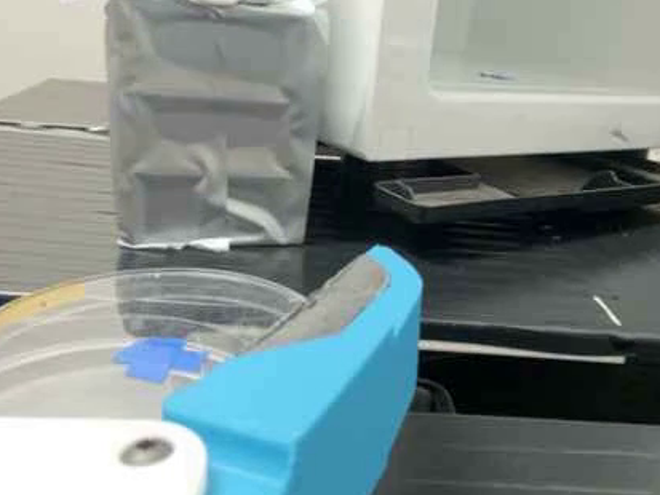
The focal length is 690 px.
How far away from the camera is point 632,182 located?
439 mm

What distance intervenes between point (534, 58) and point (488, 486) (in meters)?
0.49

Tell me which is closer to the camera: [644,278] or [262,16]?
[262,16]

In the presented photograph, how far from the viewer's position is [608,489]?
18.0 centimetres

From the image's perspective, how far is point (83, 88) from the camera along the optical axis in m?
0.72

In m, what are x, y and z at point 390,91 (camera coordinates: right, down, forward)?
(0.030, -0.077, 0.336)

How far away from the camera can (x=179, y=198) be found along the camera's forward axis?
0.33m

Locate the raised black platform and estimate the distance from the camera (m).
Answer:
(576,293), 0.314 m

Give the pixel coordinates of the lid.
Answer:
[64,364]

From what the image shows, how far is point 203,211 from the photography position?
33.0cm

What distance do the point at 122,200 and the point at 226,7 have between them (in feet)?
0.32

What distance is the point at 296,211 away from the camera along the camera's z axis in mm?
338

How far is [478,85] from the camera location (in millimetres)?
404

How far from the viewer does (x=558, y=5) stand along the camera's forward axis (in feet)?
1.87

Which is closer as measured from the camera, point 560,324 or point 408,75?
point 560,324

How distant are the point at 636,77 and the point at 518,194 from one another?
0.692 feet

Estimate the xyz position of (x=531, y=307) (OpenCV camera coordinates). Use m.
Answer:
(0.086, 0.026, 0.297)

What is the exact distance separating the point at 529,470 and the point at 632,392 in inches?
5.30

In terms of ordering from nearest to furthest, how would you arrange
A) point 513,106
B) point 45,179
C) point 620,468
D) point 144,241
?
1. point 620,468
2. point 144,241
3. point 513,106
4. point 45,179
